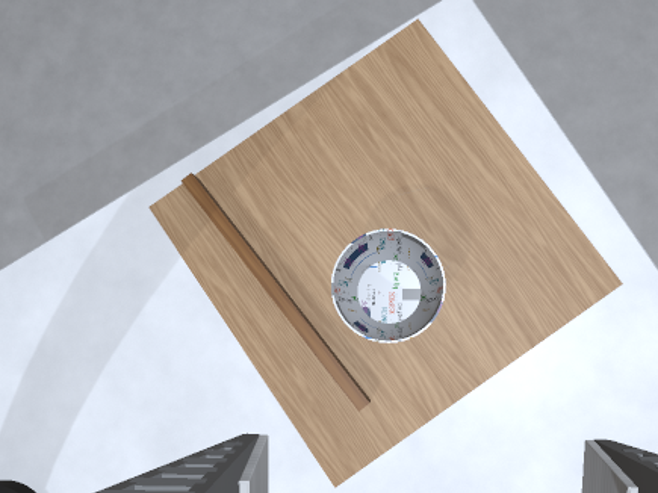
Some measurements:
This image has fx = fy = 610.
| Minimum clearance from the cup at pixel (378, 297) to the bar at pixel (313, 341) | 3.3 centimeters |
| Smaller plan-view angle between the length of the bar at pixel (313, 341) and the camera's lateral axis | 52° |
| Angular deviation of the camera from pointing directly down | 11° |
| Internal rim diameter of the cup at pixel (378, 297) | 8.5 centimeters |
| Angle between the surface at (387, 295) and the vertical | 90° |
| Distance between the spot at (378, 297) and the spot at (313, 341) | 6.9 centimeters |
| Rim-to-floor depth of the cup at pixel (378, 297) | 6.2 centimeters |
